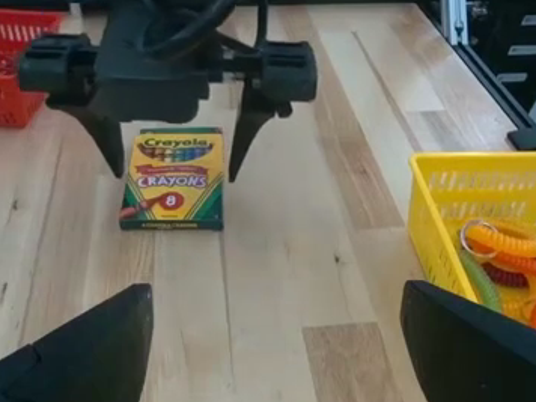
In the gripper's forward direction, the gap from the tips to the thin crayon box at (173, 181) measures 25.3 centimeters.
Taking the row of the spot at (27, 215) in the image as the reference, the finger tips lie below it.
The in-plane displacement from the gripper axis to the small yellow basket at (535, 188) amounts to 18.9 centimeters right and 3.7 centimeters down.
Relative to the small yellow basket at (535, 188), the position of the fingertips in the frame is lower.
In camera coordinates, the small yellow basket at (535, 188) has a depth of 32.7 centimeters.
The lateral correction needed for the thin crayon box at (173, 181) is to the left.
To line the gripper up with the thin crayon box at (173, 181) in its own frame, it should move 6.0 centimeters left and 4.2 centimeters down.
